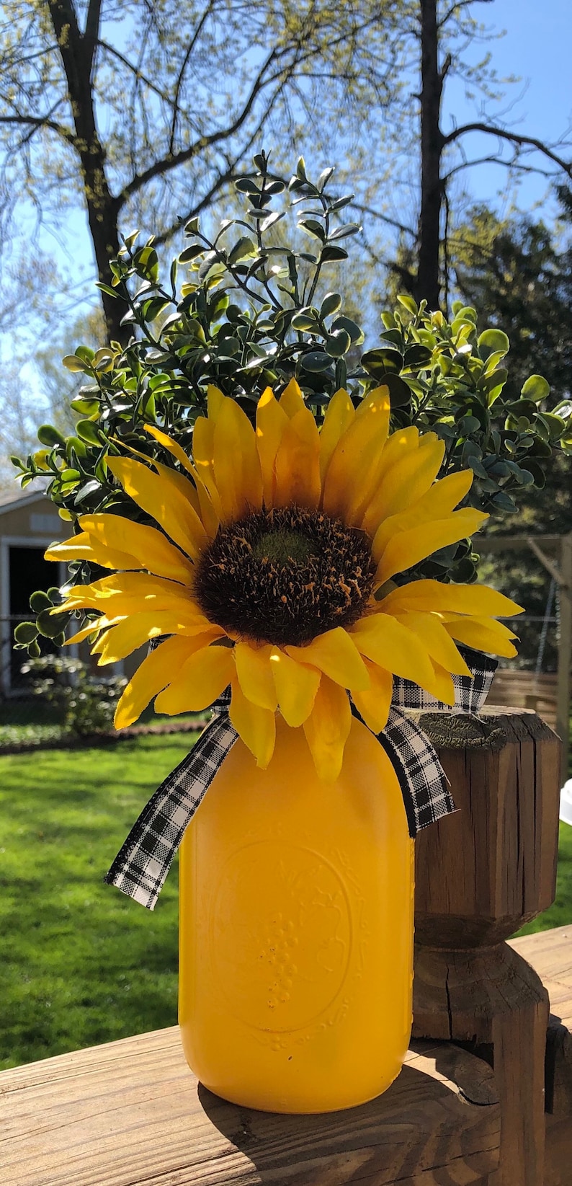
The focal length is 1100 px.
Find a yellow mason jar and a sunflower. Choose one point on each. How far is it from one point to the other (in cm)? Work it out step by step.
Yellow mason jar: pixel (296, 928), depth ≈ 43.7 cm
Sunflower: pixel (284, 573), depth ≈ 43.0 cm
Difference across the image ≈ 14.0 cm
Depth difference = 43.7 - 43.0 = 0.7 cm
Total distance = √(difference across the image² + depth difference²) = √(14.0² + 0.7²) = 14.0 cm
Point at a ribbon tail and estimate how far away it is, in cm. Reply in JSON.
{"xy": [169, 816], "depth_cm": 46.9}
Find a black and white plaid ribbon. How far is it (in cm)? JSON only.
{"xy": [222, 737], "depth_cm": 46.6}
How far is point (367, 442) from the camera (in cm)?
44.7
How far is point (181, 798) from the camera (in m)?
0.465
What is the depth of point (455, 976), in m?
0.560
